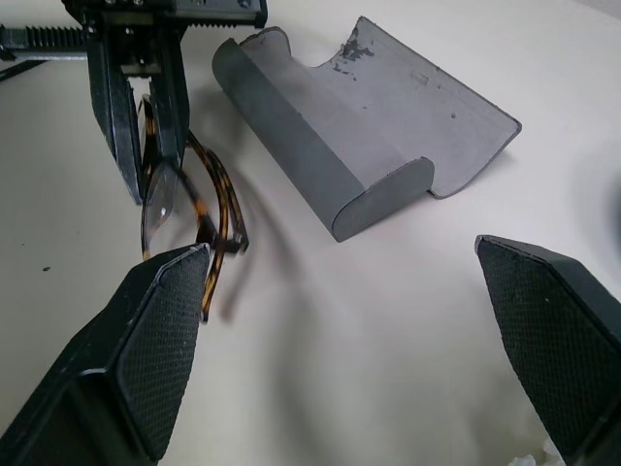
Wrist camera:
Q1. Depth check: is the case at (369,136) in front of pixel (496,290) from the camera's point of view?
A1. No

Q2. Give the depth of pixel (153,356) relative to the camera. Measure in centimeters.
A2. Approx. 6.7 cm

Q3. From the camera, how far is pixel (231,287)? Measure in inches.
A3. Approx. 6.6 in

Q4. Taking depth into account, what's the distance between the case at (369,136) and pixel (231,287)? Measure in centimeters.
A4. Approx. 12.7 cm

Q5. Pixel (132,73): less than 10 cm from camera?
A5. No

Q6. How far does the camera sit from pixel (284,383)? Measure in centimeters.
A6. Approx. 14.1 cm

